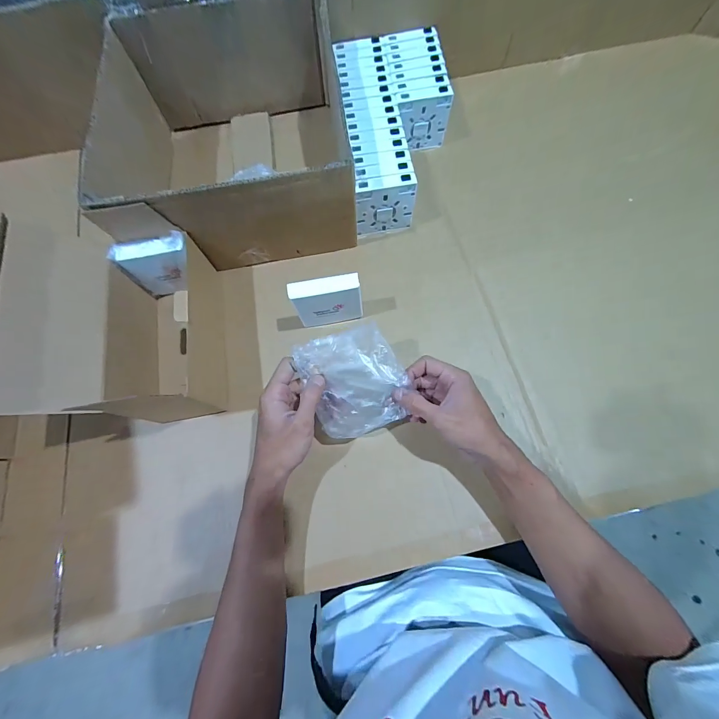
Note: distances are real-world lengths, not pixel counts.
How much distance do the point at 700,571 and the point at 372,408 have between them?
138.2 centimetres

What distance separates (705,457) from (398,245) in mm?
475

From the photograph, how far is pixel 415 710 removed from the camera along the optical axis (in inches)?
9.61

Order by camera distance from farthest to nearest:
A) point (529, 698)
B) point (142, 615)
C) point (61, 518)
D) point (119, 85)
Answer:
point (119, 85) > point (61, 518) > point (142, 615) > point (529, 698)

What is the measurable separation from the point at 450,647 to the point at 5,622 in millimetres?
488

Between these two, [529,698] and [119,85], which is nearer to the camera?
[529,698]

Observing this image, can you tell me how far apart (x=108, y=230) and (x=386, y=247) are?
0.37 meters

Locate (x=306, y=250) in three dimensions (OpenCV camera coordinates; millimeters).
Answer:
(-80, -165, 500)

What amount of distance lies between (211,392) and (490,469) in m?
0.35

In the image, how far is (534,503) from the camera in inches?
12.70

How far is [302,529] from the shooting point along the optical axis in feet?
1.26

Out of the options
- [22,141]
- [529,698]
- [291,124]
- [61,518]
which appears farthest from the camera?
[22,141]

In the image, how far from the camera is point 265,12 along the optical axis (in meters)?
0.47

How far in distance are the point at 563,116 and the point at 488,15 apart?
20.7cm

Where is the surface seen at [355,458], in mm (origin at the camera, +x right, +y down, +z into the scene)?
(-5, 124, 413)

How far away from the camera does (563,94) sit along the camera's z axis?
0.61 m

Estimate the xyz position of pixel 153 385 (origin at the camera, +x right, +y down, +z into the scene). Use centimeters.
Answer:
(-24.7, 3.2, 39.5)

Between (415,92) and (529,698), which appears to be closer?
(529,698)

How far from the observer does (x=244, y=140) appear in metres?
0.58

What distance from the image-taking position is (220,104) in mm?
559

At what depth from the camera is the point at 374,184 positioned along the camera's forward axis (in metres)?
0.44

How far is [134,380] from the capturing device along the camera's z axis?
0.38 m

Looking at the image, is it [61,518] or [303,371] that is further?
[61,518]
